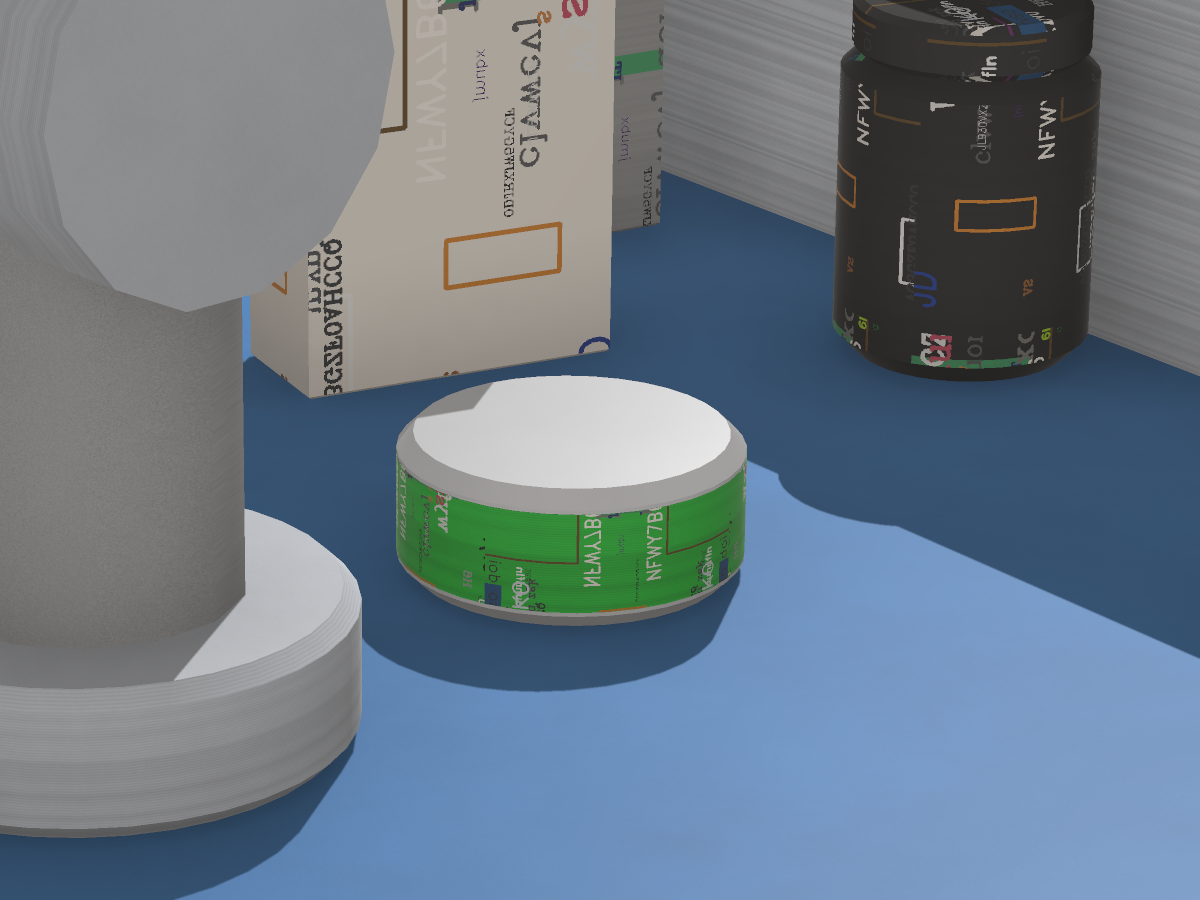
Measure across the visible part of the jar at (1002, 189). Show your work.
Physical span ≈ 6.9 cm
Opposite edges: (837, 184), (1094, 193)
Apparent span = sqrt((1094 - 837)^2 + (193 - 184)^2) = 257 px
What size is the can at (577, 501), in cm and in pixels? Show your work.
Physical span ≈ 8.4 cm
Opposite edges: (396, 501), (745, 501)
Apparent span = 745 - 396 = 349 px
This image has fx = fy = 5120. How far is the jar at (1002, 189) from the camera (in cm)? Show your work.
Depth = focal length * physical span / apparent span = 5120 * 6.9 / 257 = 137.5 cm
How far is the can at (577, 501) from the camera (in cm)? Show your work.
Depth = focal length * physical span / apparent span = 5120 * 8.4 / 349 = 123.2 cm
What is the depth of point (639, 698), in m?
1.18
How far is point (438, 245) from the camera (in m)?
1.36
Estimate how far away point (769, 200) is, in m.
1.51
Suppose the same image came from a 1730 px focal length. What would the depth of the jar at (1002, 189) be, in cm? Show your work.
Depth = focal length * physical span / apparent span = 1730 * 6.9 / 257 = 46.4 cm
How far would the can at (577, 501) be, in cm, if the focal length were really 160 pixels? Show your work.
Depth = focal length * physical span / apparent span = 160 * 8.4 / 349 = 3.9 cm
